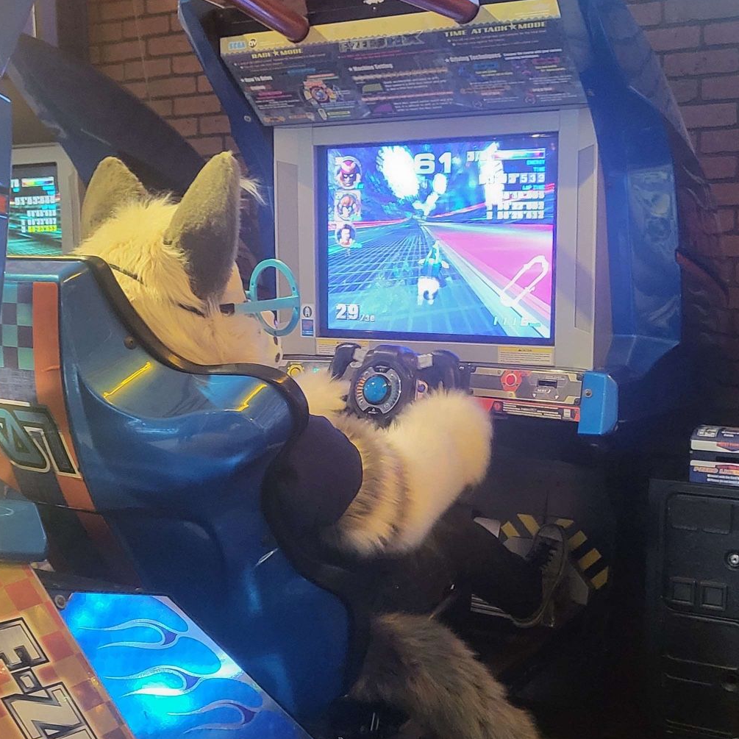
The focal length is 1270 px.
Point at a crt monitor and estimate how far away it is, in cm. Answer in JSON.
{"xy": [448, 234], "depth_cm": 283.4}
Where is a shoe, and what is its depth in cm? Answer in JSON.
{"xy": [551, 573], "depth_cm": 282.7}
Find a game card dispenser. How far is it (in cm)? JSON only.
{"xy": [734, 456], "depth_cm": 246.5}
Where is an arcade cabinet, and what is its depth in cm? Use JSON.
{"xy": [498, 256], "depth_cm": 276.6}
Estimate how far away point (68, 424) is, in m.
1.617
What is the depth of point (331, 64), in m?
2.771
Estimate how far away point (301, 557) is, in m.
1.872
